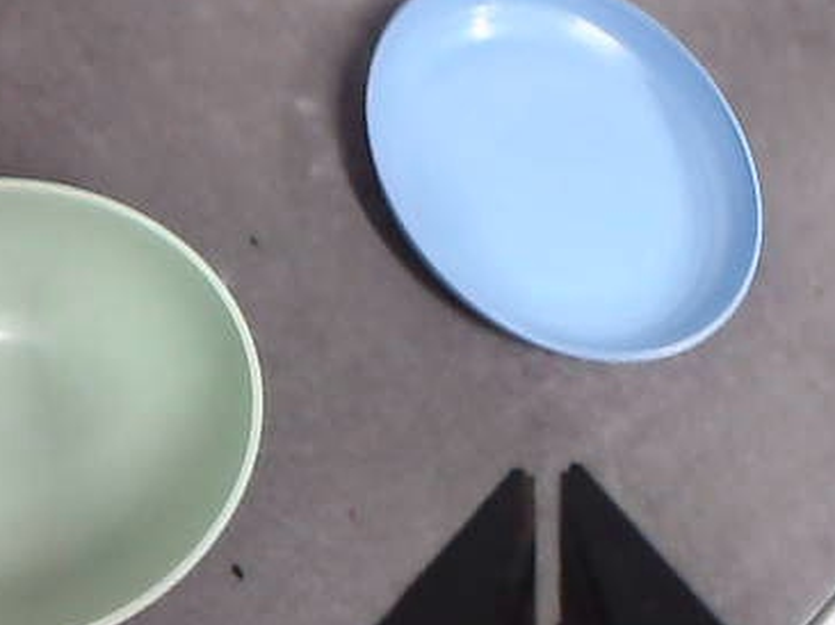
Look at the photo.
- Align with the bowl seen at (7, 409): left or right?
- Left
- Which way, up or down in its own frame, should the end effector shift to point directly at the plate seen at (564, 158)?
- Down
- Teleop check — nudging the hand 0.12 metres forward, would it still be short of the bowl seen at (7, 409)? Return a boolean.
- True
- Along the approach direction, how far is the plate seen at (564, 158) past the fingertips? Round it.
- Roughly 0.37 metres
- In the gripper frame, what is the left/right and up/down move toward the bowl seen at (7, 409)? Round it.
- 0.18 metres left / 0.10 metres down
